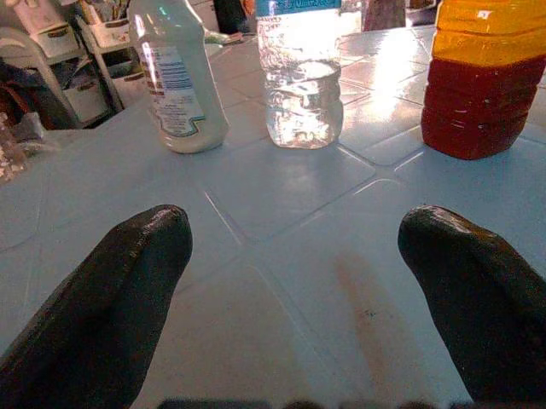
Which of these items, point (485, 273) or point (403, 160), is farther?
point (403, 160)

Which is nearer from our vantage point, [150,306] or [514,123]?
[150,306]

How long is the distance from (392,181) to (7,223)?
260 mm

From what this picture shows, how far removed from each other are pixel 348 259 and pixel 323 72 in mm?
142

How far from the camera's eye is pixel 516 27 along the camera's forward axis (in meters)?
0.186

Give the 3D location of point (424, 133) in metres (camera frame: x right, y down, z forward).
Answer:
(0.107, -0.051, 0.251)

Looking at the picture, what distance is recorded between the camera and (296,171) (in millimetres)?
249

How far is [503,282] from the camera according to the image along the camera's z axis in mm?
64

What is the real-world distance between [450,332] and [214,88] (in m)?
0.249

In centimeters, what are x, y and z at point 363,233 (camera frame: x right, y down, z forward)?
(4.6, 1.5, 18.3)

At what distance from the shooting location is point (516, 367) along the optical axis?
0.062m

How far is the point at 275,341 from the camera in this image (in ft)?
0.447

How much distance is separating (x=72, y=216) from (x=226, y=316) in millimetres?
151

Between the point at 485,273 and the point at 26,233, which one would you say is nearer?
the point at 485,273

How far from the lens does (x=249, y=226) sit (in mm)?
201

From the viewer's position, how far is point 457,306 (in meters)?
0.078

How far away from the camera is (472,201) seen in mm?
196

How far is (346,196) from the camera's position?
0.703 feet

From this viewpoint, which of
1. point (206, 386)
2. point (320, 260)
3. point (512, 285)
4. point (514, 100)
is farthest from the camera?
point (514, 100)

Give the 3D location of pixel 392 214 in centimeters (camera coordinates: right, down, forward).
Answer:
(6.4, 0.5, 19.4)

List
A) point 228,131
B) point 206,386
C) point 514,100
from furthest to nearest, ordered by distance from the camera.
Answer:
1. point 228,131
2. point 514,100
3. point 206,386

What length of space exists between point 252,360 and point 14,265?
159 mm
